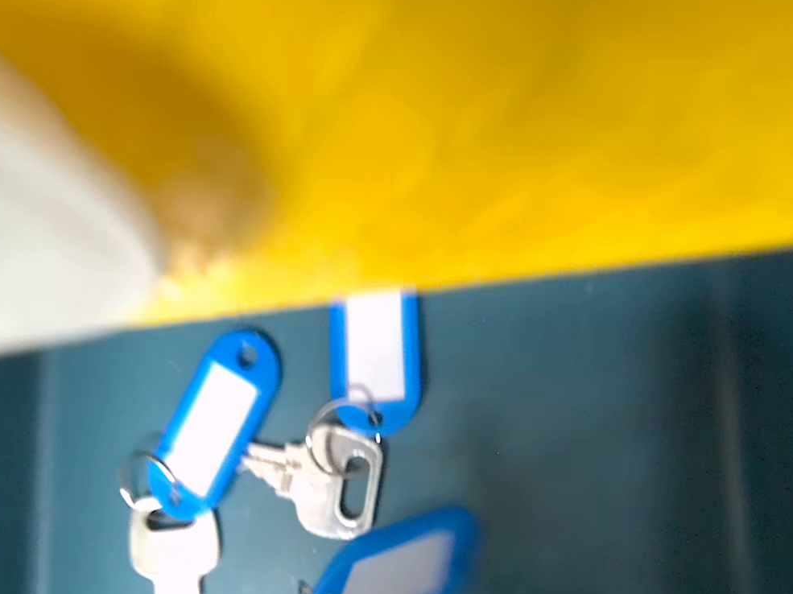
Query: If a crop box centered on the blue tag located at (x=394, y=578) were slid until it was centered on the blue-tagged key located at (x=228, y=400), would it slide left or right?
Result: Left
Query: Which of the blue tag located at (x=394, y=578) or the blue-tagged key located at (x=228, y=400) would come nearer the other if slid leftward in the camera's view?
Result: The blue tag
